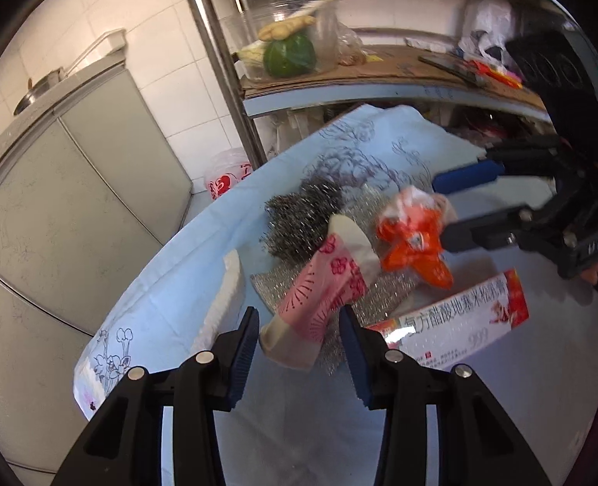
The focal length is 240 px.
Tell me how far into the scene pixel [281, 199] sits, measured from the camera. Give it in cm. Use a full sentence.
The z-distance from the camera to pixel [281, 199] is 18.0 centimeters.

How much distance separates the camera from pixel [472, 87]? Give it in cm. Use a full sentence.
Pixel [472, 87] is at a depth of 30.4 centimeters.

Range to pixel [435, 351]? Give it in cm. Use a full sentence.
Seen from the camera, pixel [435, 351] lies at a depth of 10.8 centimeters.

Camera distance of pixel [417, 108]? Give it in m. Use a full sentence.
From where the picture was taken, pixel [417, 108] is about 0.583 meters away.

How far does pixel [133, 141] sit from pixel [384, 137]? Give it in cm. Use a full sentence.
Measured in 3D, the distance from pixel [384, 137] to pixel [133, 141] is 80.1 centimeters.

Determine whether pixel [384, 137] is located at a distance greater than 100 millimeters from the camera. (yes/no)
yes

